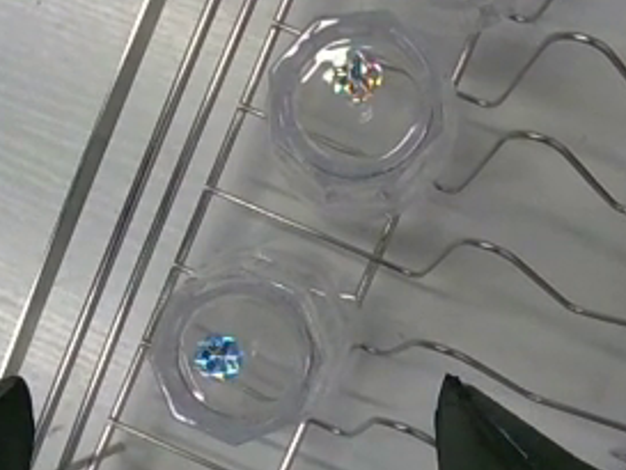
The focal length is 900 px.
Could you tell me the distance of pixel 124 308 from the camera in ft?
1.107

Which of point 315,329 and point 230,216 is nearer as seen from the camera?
point 315,329

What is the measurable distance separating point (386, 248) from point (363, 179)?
0.098 m

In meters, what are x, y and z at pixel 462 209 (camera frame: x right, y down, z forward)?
(0.054, -0.009, 0.332)

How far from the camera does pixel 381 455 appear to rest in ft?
1.103

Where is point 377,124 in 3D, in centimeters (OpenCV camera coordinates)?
(1.6, -2.8, 23.7)

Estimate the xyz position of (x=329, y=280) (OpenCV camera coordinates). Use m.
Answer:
(0.006, 0.017, 0.335)

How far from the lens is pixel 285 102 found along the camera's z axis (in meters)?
0.240

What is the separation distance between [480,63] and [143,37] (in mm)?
123

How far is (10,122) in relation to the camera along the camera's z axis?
0.338m

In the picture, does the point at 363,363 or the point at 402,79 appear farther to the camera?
the point at 363,363

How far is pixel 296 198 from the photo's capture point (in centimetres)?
33.4

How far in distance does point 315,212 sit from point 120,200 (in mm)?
73

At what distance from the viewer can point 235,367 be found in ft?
0.795

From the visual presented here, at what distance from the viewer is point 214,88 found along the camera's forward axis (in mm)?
334

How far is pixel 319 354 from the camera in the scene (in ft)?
0.785

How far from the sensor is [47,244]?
339mm

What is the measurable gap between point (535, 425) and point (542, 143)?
0.103 meters

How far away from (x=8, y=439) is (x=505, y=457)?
0.242 feet

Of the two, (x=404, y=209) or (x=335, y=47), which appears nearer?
(x=335, y=47)
